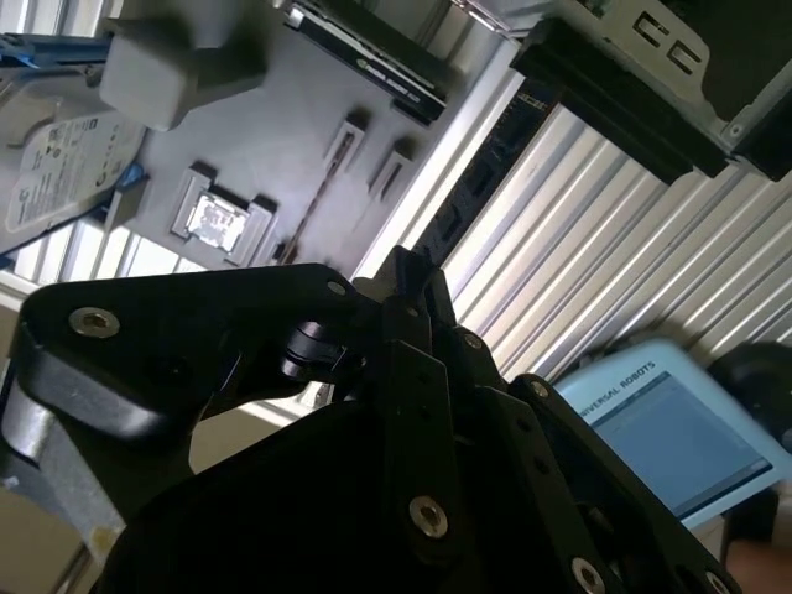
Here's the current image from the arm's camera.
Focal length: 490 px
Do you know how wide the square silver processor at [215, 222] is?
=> 3.6 centimeters
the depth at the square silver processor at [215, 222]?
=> 34.7 centimeters
